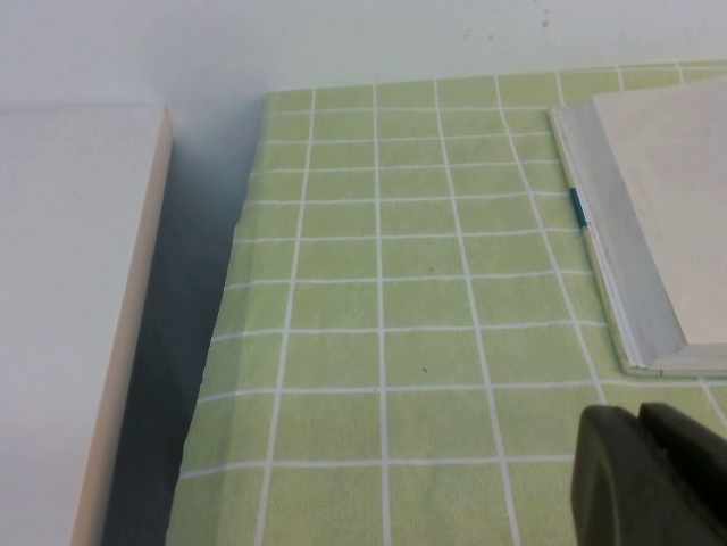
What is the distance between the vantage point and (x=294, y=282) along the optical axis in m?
0.375

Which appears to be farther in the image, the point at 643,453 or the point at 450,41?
the point at 450,41

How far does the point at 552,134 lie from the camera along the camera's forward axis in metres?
0.498

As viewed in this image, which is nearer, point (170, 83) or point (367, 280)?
point (367, 280)

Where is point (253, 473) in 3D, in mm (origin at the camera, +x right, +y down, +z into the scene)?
(-43, 78, 279)

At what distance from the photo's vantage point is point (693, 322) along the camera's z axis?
0.328 meters

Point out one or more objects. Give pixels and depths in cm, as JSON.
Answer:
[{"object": "white panel", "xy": [68, 320], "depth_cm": 36.8}]

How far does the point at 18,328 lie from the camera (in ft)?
1.195

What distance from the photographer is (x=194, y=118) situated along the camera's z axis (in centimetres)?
58.4

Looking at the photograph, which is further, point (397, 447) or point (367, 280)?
point (367, 280)

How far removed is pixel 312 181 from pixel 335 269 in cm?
9.9

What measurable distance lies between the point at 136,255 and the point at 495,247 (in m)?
0.216

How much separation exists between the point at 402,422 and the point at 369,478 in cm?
3.1

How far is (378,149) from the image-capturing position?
49.4 centimetres

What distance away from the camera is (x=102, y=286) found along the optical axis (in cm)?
39.1

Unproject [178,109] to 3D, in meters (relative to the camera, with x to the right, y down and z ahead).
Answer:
(-0.151, -0.145, 0.578)

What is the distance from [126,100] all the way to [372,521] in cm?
43.9

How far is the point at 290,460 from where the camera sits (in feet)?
0.930
